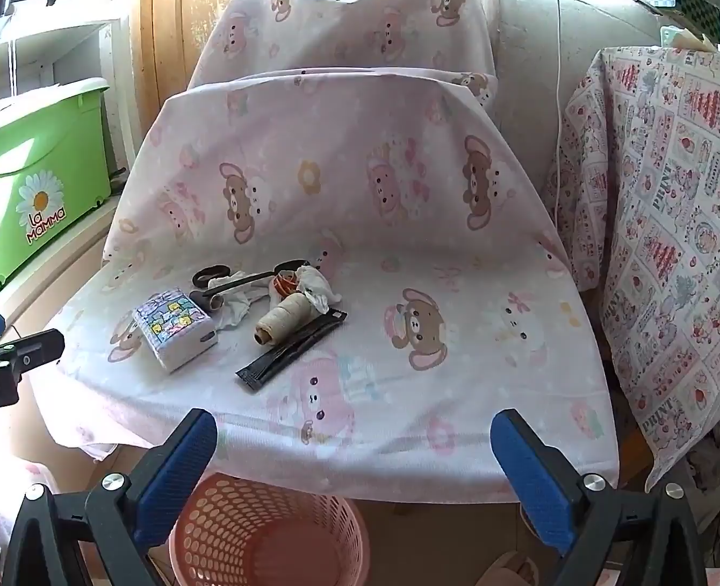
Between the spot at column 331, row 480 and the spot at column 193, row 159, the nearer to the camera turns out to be the spot at column 331, row 480.
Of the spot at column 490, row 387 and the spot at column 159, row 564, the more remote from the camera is the spot at column 159, row 564.
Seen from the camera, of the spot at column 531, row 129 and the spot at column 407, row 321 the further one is the spot at column 531, row 129.
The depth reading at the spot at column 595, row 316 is 38.9 centimeters.
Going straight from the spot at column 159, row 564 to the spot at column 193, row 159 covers 67.4 centimeters.
